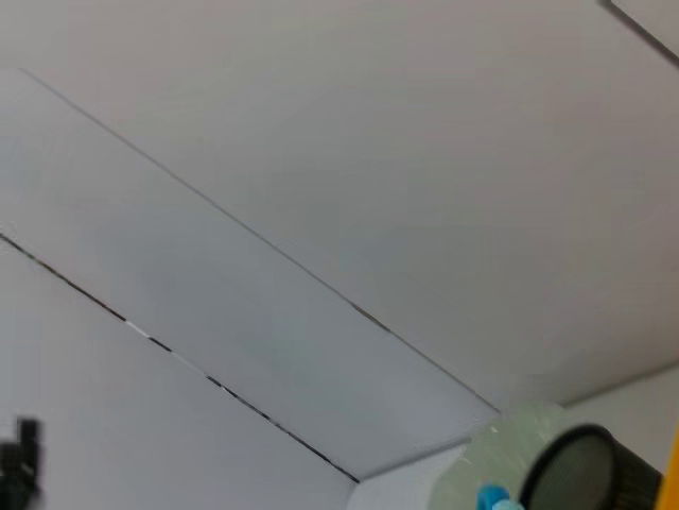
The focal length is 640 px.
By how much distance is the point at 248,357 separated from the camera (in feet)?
2.890

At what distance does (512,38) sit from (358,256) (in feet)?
0.893

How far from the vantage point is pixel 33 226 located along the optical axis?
0.886m

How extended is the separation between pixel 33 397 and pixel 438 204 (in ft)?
2.191

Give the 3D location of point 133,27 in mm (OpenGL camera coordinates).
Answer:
(-174, 187, -529)

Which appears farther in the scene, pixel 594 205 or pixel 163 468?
pixel 163 468

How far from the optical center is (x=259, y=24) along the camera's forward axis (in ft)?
1.548

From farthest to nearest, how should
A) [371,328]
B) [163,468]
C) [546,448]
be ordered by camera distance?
1. [163,468]
2. [371,328]
3. [546,448]

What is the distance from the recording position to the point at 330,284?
2.196 feet

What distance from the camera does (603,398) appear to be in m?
0.589

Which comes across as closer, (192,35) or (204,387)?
(192,35)

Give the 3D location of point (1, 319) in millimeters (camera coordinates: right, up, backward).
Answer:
(-485, -88, -913)

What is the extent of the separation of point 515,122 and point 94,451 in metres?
0.742

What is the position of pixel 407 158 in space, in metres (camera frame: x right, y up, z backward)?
(0.048, 0.076, -0.499)

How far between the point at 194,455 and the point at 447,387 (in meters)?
0.431

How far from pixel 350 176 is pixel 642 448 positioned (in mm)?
315

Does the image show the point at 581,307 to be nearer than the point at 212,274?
Yes

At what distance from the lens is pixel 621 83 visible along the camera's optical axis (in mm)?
386

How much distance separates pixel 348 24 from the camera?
1.440 feet

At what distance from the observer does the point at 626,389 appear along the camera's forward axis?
0.568m

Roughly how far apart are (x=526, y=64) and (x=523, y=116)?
0.038 m

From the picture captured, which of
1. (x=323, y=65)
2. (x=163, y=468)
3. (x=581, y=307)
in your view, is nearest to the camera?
(x=323, y=65)

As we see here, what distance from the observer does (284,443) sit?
100.2cm
